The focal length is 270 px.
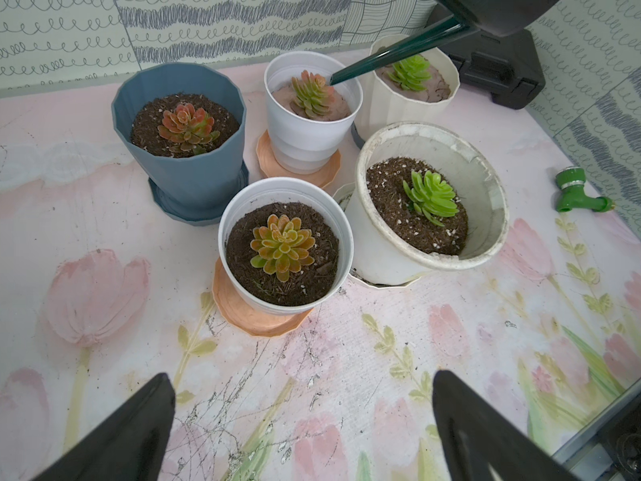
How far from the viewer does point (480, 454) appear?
7.9 centimetres

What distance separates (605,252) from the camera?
0.51m

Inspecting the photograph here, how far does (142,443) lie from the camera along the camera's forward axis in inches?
3.03

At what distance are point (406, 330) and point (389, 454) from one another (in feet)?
0.43

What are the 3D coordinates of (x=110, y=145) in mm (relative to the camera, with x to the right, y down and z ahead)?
(-314, -133, 381)

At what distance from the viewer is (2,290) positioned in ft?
0.94

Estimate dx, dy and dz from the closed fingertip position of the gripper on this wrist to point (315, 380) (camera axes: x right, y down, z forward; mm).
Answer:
(0, 108, 229)

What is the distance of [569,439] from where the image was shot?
36.5 cm

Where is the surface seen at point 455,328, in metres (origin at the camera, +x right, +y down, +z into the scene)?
(0.186, 0.113, 0.390)

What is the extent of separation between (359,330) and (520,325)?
24.6 cm

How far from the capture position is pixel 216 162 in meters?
0.28

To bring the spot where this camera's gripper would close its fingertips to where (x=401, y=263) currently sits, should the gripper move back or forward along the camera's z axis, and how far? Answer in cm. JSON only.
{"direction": "forward", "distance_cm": 19.1}

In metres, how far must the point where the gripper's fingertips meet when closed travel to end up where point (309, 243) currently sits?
0.17

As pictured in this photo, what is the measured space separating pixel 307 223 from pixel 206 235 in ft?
0.51

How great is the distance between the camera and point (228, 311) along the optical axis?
33.0cm

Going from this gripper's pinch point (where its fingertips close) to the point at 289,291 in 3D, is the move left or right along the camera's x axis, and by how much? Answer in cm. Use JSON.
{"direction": "left", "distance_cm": 2.5}

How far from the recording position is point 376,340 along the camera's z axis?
14.15 inches

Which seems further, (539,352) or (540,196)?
(540,196)

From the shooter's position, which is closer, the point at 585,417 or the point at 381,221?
the point at 381,221

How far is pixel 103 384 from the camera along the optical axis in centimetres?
27.7

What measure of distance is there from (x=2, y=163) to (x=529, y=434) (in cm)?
76.5

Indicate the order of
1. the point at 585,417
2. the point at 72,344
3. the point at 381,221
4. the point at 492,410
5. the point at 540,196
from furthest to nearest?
the point at 540,196 > the point at 585,417 > the point at 72,344 > the point at 381,221 > the point at 492,410

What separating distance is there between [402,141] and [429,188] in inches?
2.66

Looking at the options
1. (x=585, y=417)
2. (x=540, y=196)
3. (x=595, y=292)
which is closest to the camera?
(x=585, y=417)

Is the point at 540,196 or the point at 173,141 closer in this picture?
the point at 173,141

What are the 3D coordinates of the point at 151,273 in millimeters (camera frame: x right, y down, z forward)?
(-214, 38, 328)

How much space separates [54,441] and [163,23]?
54.5 cm
